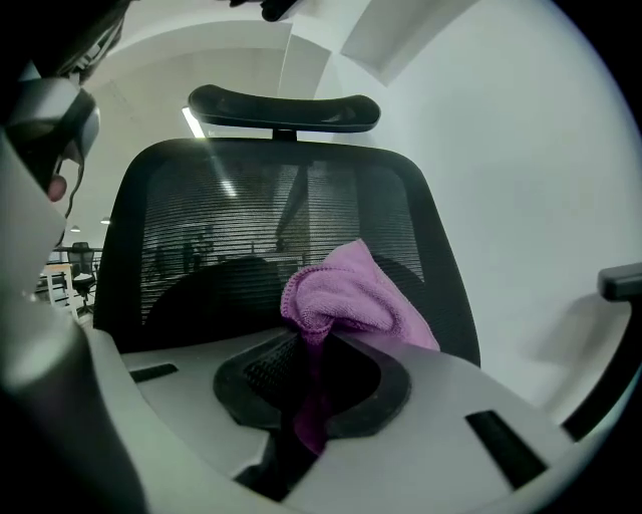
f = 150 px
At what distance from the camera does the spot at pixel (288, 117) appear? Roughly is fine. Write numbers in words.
two hundred six millimetres
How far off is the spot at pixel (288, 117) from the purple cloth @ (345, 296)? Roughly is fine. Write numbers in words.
two hundred eighty-six millimetres
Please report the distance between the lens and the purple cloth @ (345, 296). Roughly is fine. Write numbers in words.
ninety-seven millimetres
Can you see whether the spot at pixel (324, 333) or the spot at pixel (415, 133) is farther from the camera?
the spot at pixel (415, 133)
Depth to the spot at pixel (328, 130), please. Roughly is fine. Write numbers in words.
two hundred twenty-five millimetres
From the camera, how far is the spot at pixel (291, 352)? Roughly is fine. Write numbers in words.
eighty millimetres
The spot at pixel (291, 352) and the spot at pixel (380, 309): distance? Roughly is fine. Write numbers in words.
sixty-three millimetres
